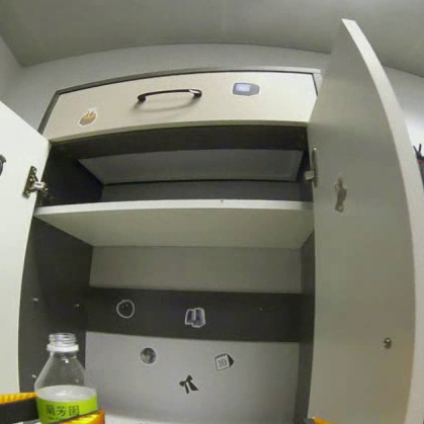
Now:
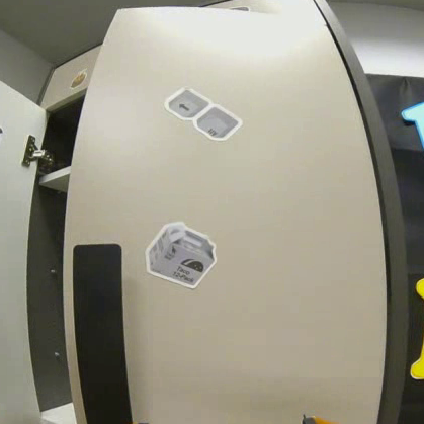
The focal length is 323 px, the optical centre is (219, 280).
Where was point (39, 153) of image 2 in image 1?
[39, 185]
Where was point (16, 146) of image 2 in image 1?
[18, 176]
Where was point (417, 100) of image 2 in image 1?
hidden
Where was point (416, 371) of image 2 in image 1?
hidden
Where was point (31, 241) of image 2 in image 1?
[23, 270]
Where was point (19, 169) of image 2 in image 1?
[19, 200]
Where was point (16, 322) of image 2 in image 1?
[7, 346]
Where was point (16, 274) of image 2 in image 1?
[10, 301]
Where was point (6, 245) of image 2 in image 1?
[4, 273]
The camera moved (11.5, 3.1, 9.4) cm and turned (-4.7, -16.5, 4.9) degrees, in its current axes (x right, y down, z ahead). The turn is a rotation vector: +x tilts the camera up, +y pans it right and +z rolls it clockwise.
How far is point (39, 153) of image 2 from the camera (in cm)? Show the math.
Same point in image 1: (39, 185)
Lens distortion: too large to triangulate
Depth ≈ 43.7 cm
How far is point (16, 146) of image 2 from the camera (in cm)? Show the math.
Same point in image 1: (18, 176)
Lens distortion: too large to triangulate
Depth ≈ 40.1 cm
